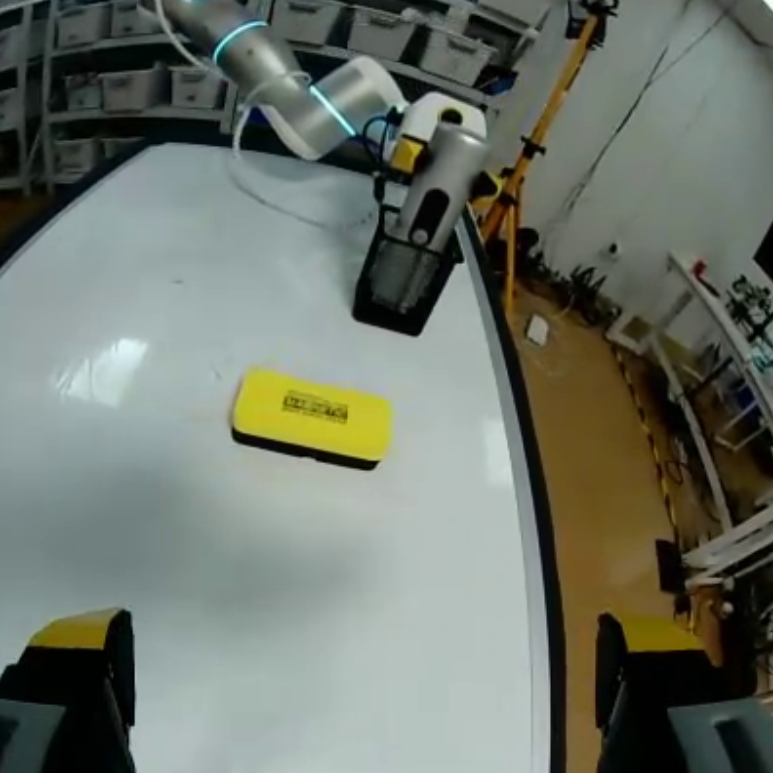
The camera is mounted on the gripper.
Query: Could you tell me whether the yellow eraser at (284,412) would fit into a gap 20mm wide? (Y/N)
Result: N.
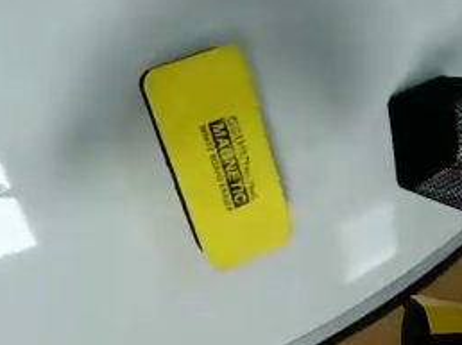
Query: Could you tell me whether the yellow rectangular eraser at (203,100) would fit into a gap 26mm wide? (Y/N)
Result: N.
